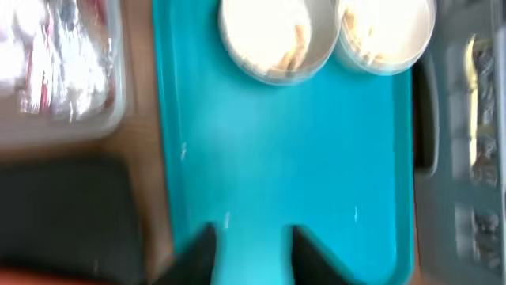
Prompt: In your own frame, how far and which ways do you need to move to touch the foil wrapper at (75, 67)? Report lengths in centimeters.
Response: 15.6 centimetres left, 3.4 centimetres up, 15.8 centimetres forward

